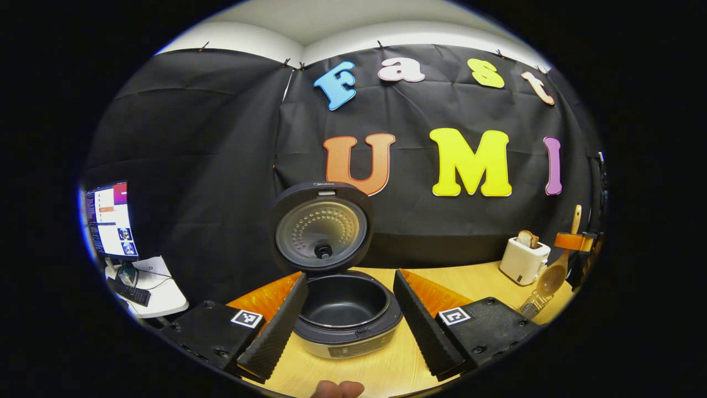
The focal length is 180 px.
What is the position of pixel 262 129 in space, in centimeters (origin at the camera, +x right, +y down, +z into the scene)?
(-46.2, -41.9, 74.0)

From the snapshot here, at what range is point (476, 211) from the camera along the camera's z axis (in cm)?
52.0

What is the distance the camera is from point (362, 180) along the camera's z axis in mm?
690

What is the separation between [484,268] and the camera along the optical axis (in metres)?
0.52

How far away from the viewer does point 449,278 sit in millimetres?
517

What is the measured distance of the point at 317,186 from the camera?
0.905 ft

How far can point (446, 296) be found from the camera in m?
0.09

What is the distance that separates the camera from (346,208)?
0.33 m

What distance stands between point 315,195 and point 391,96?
2.169 ft

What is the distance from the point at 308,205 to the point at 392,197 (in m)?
0.42

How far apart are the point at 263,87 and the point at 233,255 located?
3.328 ft

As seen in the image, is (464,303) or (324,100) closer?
(464,303)

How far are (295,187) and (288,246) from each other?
0.14 meters

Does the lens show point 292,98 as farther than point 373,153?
Yes

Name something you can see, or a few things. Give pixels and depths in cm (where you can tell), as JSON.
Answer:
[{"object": "spoon", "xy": [553, 278]}, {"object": "wire chopstick holder", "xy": [532, 304]}, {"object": "monitor", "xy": [107, 221]}, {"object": "rice cooker", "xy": [345, 314], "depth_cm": 33.9}]

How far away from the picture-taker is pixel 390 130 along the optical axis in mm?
647

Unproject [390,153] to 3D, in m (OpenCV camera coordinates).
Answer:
(0.151, -0.214, 0.650)

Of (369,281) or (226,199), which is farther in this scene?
(226,199)
